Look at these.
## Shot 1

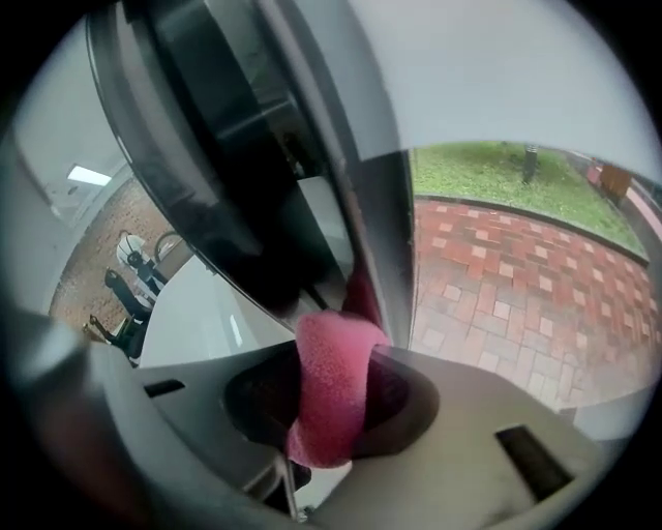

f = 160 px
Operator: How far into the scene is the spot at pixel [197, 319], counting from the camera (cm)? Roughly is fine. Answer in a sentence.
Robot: I'd say 101cm.
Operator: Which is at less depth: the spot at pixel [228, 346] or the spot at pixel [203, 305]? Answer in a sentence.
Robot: The nearer one is the spot at pixel [228, 346].
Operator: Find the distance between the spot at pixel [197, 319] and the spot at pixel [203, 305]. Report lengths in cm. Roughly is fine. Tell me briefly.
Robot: roughly 14cm
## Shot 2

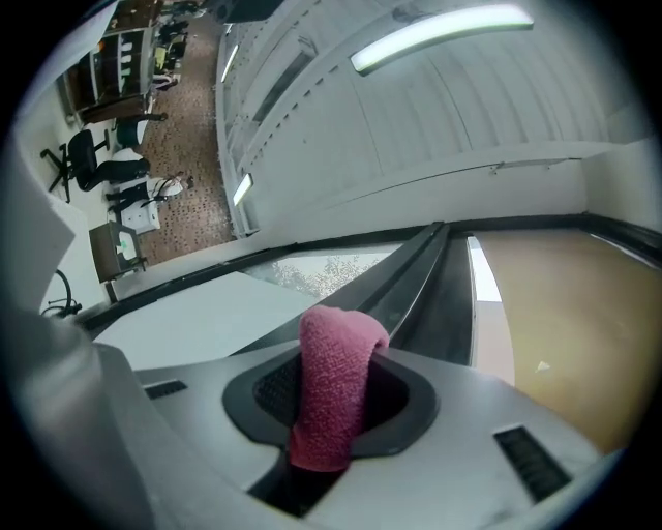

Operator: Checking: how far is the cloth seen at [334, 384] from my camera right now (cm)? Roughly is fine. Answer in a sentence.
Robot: It's 8cm away.
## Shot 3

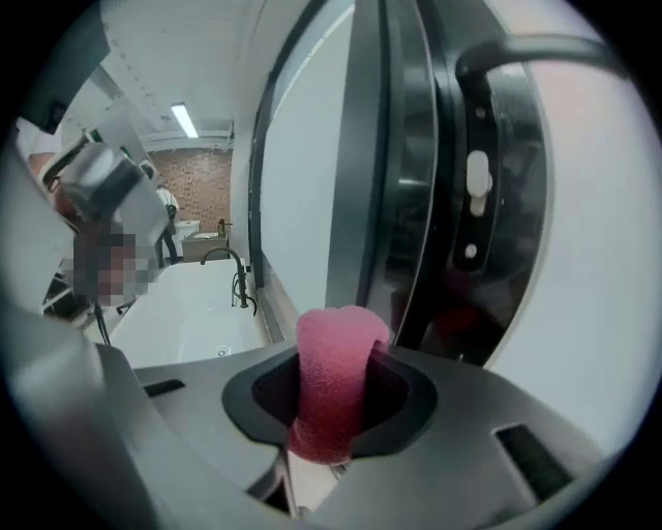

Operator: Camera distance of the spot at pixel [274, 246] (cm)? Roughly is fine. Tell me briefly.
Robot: Around 99cm.
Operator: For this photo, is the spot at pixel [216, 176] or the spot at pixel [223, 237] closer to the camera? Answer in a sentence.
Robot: The spot at pixel [223, 237] is in front.
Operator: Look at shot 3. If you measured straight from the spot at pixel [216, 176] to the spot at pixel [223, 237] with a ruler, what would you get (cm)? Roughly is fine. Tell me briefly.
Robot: Approximately 231cm.
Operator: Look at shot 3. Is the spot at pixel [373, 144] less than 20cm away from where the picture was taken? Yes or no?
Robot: Yes
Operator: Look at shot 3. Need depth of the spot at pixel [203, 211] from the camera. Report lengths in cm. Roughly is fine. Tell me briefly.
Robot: Roughly 268cm from the viewpoint.
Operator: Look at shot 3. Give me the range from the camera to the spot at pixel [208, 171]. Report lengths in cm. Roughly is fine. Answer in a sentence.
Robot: The spot at pixel [208, 171] sits about 248cm away.
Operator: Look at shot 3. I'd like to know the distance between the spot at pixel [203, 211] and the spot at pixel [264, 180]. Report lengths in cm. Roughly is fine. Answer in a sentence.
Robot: The distance is about 260cm.
